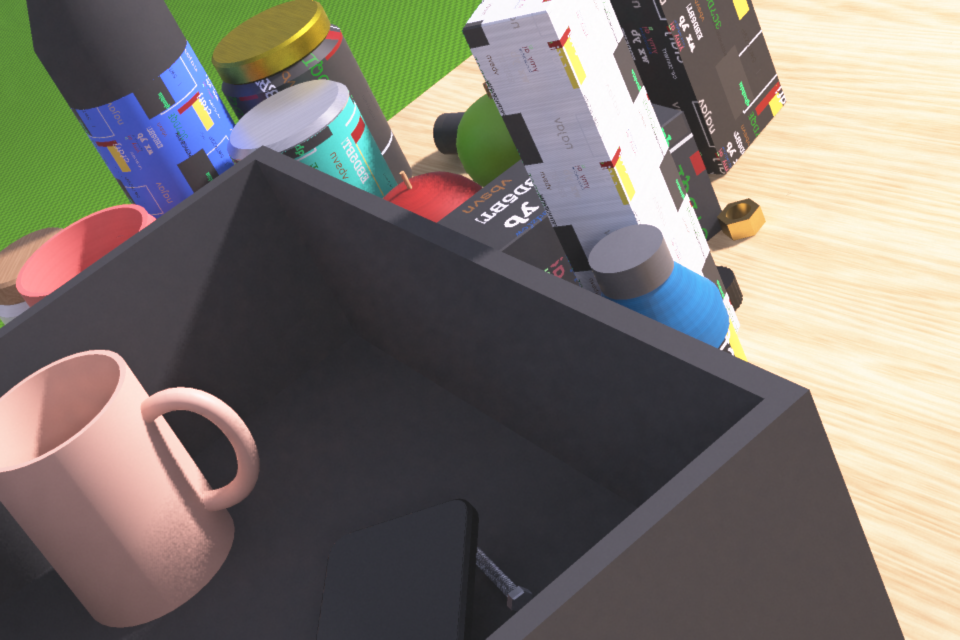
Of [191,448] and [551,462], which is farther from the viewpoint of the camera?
[191,448]

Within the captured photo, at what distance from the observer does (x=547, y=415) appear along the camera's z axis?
650 mm

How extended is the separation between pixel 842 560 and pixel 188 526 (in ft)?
1.068

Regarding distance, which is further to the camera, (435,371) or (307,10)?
(307,10)

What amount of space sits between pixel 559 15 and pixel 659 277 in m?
0.106

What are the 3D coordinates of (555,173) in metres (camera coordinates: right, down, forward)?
(0.031, -0.059, 0.618)

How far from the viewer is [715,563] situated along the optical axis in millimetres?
460

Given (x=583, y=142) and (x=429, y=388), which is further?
(x=429, y=388)

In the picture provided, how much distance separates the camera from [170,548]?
693mm

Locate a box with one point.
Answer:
(585, 128)

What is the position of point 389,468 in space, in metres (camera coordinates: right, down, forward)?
(-0.043, 0.070, 0.722)

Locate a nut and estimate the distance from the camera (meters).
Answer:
[741,219], 0.754 meters

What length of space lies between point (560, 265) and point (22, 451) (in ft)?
0.879

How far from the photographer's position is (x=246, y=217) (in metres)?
0.778

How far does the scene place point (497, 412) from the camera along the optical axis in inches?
27.85

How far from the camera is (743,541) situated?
46.4 centimetres

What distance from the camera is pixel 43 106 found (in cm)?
396.0

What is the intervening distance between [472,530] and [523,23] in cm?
19.8

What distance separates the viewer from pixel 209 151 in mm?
867
